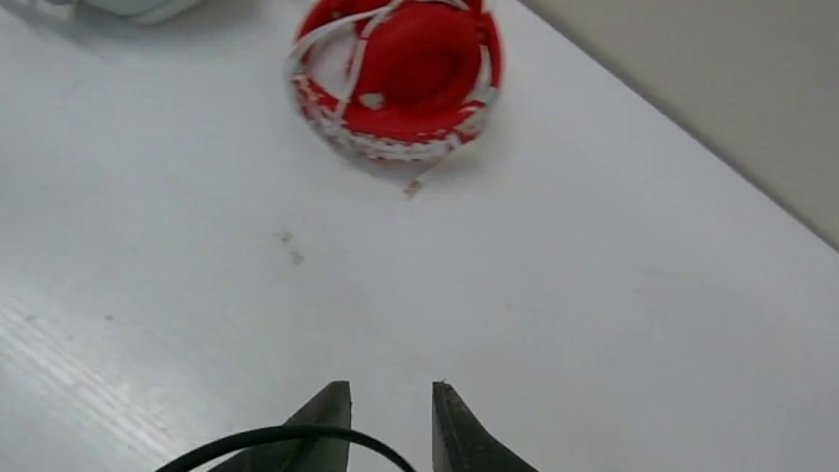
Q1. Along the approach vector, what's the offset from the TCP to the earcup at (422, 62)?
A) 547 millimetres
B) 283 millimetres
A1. B) 283 millimetres

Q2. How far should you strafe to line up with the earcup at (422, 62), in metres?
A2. Right 0.011 metres.

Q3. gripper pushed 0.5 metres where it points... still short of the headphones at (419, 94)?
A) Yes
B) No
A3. B) No

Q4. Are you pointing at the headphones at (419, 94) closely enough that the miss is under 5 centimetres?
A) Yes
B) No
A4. B) No

